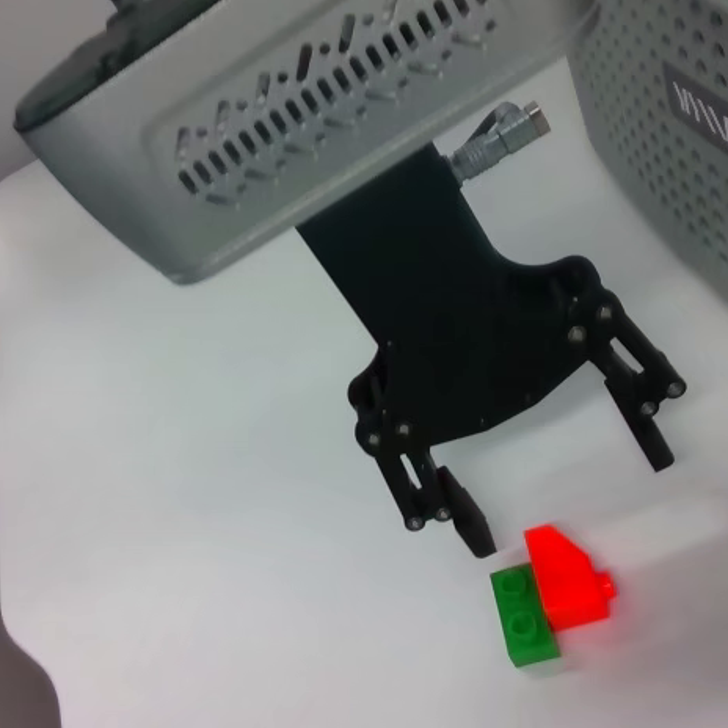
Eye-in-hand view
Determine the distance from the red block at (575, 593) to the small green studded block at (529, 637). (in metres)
0.021 metres

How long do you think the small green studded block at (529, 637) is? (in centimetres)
3.1 centimetres

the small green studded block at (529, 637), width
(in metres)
0.014 metres

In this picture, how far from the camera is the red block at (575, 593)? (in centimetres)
31.1 centimetres

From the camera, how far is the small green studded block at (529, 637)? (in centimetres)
30.9 centimetres

